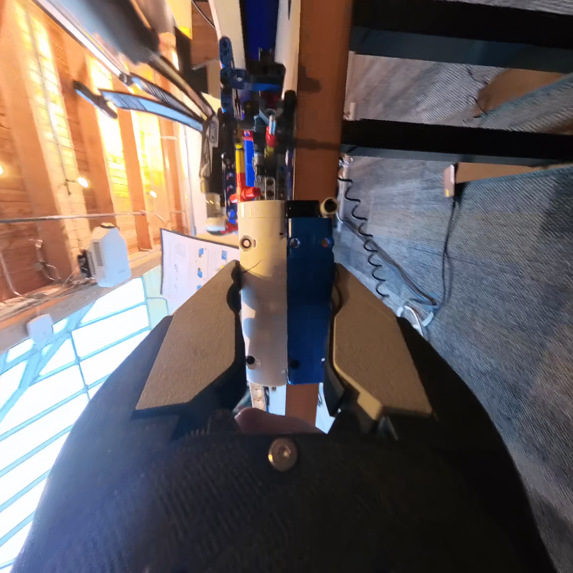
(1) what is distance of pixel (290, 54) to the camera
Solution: 19cm
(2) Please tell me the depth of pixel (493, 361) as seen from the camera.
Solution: 73cm
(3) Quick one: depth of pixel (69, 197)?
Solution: 356cm
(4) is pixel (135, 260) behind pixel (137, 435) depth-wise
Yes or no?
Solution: yes
